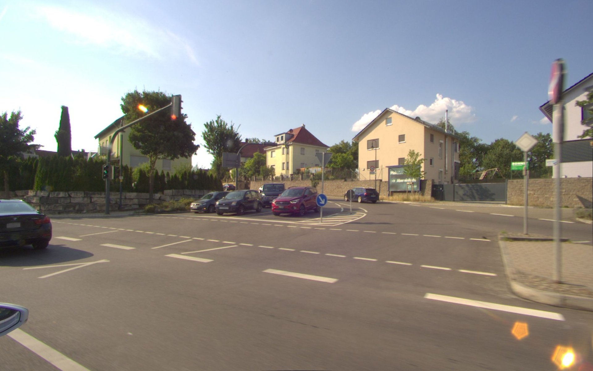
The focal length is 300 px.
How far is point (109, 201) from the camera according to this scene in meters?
21.1

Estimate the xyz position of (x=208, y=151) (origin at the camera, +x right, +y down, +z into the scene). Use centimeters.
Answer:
(-1057, -456, 3640)

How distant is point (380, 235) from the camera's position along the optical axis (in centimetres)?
1039

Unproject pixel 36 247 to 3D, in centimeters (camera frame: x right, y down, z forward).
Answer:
(-742, 153, 863)

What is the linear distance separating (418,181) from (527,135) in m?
23.4

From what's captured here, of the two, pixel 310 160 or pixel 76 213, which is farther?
pixel 310 160

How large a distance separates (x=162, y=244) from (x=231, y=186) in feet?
170

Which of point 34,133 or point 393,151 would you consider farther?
point 393,151

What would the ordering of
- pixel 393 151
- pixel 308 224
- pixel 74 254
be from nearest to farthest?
pixel 74 254 < pixel 308 224 < pixel 393 151

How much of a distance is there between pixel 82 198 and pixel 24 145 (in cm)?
677

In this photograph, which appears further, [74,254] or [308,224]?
[308,224]

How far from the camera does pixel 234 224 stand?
13.7 m

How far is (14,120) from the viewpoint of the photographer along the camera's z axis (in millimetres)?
22965

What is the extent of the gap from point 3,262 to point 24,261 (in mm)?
432

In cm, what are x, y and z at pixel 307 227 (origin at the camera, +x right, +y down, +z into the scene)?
(46, 146, 1263)

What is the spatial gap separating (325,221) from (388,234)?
15.6ft

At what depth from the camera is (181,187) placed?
2859 centimetres

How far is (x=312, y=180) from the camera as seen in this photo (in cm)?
4673

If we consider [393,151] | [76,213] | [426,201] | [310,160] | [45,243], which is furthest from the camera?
[310,160]

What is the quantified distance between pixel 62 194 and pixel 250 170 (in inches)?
2007

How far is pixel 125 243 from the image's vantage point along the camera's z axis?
29.8ft

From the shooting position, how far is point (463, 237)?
31.9 feet

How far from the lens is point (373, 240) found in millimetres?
9434
